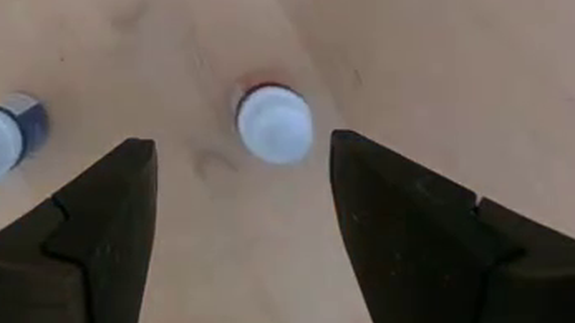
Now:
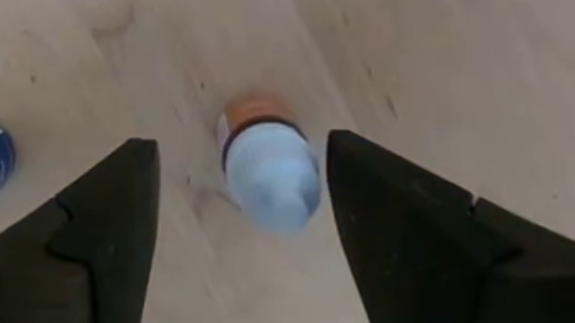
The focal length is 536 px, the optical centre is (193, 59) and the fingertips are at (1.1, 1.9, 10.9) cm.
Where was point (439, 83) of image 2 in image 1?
[401, 63]
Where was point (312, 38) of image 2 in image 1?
[293, 27]
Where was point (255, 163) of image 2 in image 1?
[262, 114]
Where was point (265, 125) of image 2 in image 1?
[269, 88]
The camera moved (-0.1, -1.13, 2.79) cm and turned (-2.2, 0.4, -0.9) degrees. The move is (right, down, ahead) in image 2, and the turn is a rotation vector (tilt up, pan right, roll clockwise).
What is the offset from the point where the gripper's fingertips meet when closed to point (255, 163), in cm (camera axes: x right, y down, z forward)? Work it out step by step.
Match in image 1: (262, 114)
Lens distortion: small
Without the rotation = (262, 114) rotated by (2.2, -0.4, 0.9) degrees = (257, 94)
Shift in y = 94 − 163 = -69 px
Pixels from centre = 94 − 59 = 35 px
Depth = (focal length × move down − pixels from centre × move ahead) / shift = (536 × (-1.13) − 35 × 2.79) / (-69) = (-605.68 − 97.65) / (-69) = -703.33 / (-69) = 10.2 cm
Right of the camera = (x − centre x) × depth / focal length = (255 − 193) × 10.2 / 536 = 1.2 cm
Down from the camera = (y − centre y) × depth / focal length = (163 − 59) × 10.2 / 536 = 2.0 cm
From the fingertips = (right, down, depth) − fingertips = (1.2, 2.0, 10.2) − (1.1, 1.9, 10.9) = (0.1, 0.1, -0.7) cm
Between the fingers? yes
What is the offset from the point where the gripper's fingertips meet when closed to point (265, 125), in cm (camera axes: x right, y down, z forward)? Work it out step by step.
Match in image 1: (269, 88)
Lens distortion: small
Without the rotation = (269, 88) rotated by (2.2, -0.4, 0.9) degrees = (265, 69)
Shift in y = 69 − 125 = -56 px
Pixels from centre = 69 − 59 = 10 px
Depth = (focal length × move down − pixels from centre × move ahead) / shift = (536 × (-1.13) − 10 × 2.79) / (-56) = (-605.68 − 27.9) / (-56) = -633.58 / (-56) = 11.3 cm
Right of the camera = (x − centre x) × depth / focal length = (265 − 193) × 11.3 / 536 = 1.5 cm
Down from the camera = (y − centre y) × depth / focal length = (125 − 59) × 11.3 / 536 = 1.4 cm
From the fingertips = (right, down, depth) − fingertips = (1.5, 1.4, 11.3) − (1.1, 1.9, 10.9) = (0.4, -0.5, 0.4) cm
Between the fingers? maybe
